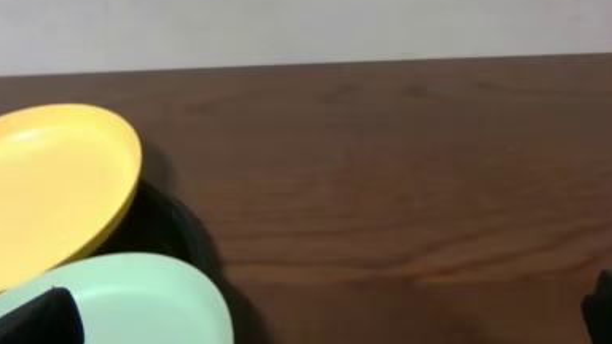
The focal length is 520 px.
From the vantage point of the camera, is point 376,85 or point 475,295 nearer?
point 475,295

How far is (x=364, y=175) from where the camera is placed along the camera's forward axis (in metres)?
0.434

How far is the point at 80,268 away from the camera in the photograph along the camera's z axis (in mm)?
319

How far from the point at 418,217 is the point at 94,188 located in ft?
0.798

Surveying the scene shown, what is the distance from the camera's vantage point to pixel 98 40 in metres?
0.591

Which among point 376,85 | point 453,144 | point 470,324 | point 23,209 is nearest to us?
point 470,324

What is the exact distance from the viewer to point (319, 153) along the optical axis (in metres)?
0.467

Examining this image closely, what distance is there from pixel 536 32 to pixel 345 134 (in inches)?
10.89

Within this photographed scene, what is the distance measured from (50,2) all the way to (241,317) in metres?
0.441

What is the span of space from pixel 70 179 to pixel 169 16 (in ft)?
0.814

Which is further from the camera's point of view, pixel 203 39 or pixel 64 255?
pixel 203 39

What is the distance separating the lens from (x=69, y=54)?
0.602 m

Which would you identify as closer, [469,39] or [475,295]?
[475,295]

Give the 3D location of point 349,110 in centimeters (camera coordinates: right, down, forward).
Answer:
(4.6, -6.4, 53.0)

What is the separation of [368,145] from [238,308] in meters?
0.207

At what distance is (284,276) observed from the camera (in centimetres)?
34.6

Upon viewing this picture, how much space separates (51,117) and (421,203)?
1.017 feet

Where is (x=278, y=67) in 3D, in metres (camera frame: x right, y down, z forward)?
(-0.033, -0.126, 0.616)

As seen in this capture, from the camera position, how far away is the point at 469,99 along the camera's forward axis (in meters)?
0.538

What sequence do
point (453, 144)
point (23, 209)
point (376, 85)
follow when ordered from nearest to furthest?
1. point (23, 209)
2. point (453, 144)
3. point (376, 85)

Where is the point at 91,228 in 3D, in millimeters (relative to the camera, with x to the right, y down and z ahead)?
(-147, 38, 363)

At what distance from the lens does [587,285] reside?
326 mm

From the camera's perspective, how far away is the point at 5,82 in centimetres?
61.9
